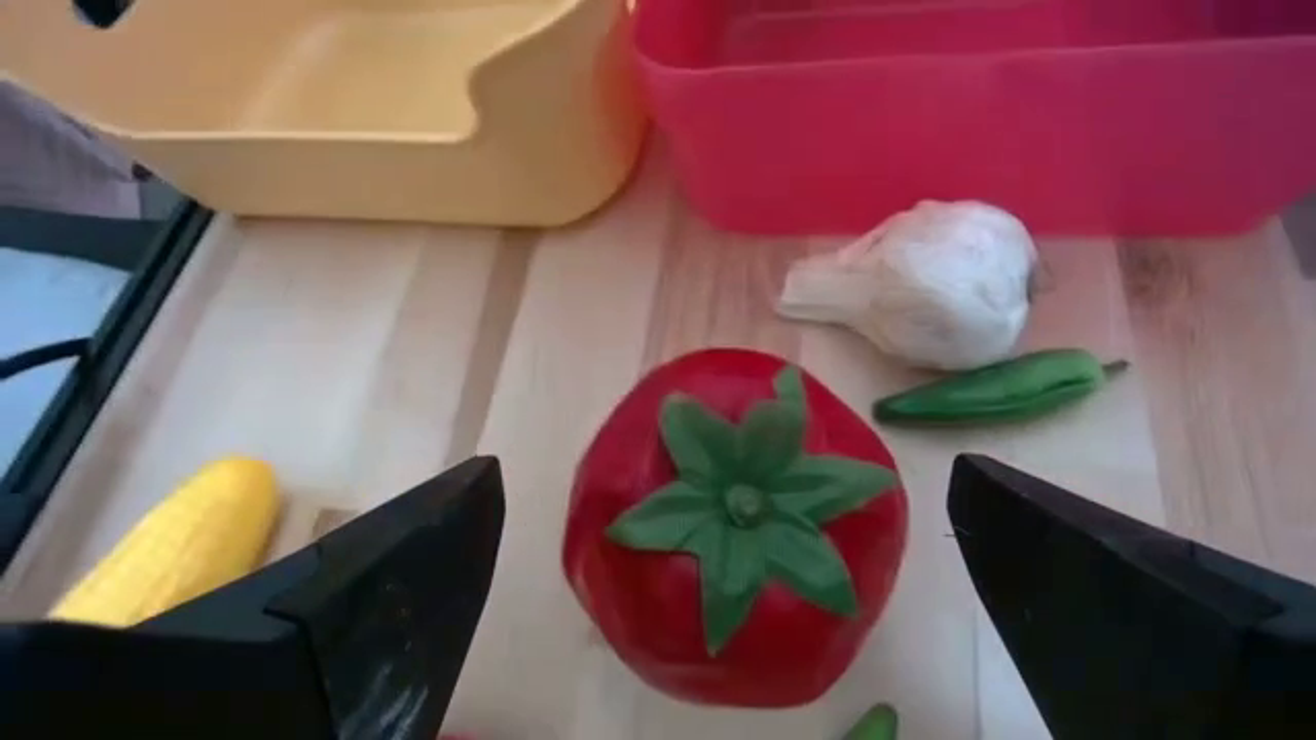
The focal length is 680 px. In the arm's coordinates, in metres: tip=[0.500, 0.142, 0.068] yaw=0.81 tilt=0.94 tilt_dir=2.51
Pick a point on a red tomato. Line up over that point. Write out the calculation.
Red tomato: at (784, 658)
Where the gripper would land: (733, 498)
Error right in the picture ≈ 0.006 m
Error up in the picture ≈ -0.023 m
Picture right, in the arm's axes = (cos(yaw), sin(yaw)) = (cos(0.81), sin(0.81)) = (0.689, 0.724)
Picture up, in the arm's axes = (-sin(yaw), cos(yaw)) = (-0.724, 0.689)
Move = error right × picture right + error up × picture up = 0.006 × (0.689, 0.724) + (-0.023) × (-0.724, 0.689) = (0.021, -0.012) m
New position = tip + move = (0.500, 0.142) + (0.021, -0.012) = (0.521, 0.130) m
Length of the move = √(0.021² + (-0.012)²) = 0.024 m
Already lined up (within 0.02 m)? 0.024 ≥ 0.02, so no
